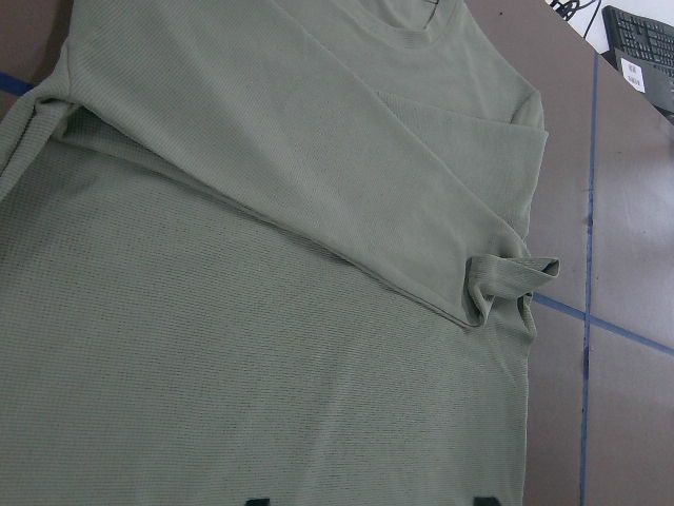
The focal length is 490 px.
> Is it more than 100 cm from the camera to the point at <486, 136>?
No
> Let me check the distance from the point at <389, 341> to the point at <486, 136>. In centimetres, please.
26.2 cm
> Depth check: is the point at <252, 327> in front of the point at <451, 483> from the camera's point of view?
Yes
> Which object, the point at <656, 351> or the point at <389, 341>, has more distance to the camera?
The point at <656, 351>
